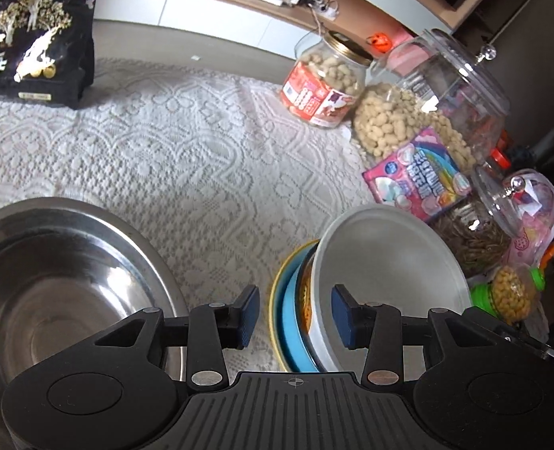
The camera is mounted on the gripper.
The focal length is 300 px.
Operator: How far away does the point at <361, 102> sit from the point where this was shot? Use inches. Digits only.
Robot: 18.8
Operator: The point at <411, 37>: more than 200in from the lens or not?
Robot: no
Operator: Find the real distance, not the image one, between the point at <411, 37> and the point at <453, 246>. Use inches. Digits only.
Robot: 77.7
